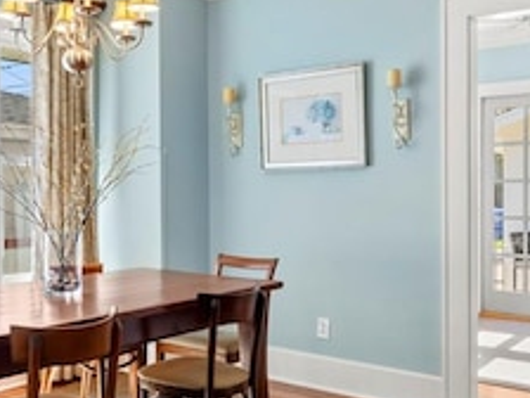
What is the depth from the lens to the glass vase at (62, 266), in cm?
322.9
